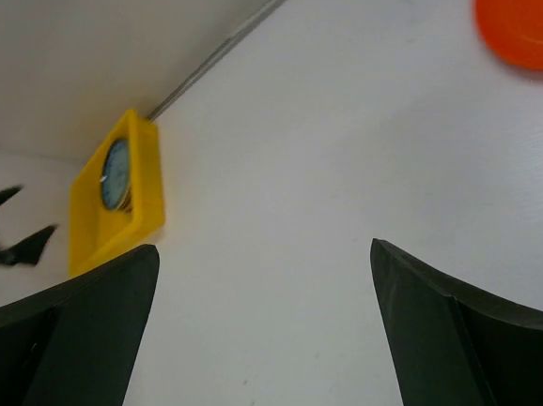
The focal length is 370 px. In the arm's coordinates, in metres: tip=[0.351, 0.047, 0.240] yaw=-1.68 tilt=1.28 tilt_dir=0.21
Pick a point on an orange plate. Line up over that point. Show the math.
Orange plate: pixel (524, 11)
Going straight down, the gripper lands at: (471, 274)
Gap right in the image ≈ 0.073 m
Gap up in the image ≈ 0.194 m
Image right, in the arm's axes = (cos(yaw), sin(yaw)) = (cos(-1.68), sin(-1.68)) = (-0.109, -0.994)
Image up, in the arm's axes = (-sin(yaw), cos(yaw)) = (0.994, -0.109)
Move = gap right * image right + gap up * image up = 0.073 * (-0.109, -0.994) + 0.194 * (0.994, -0.109) = (0.185, -0.094) m
Goal = tip + move = (0.351, 0.047) + (0.185, -0.094) = (0.536, -0.047) m
Length of the move = sqrt(0.185^2 + (-0.094)^2) = 0.208 m
Lined up before the move (within 0.02 m)? 0.208 >= 0.02, so no
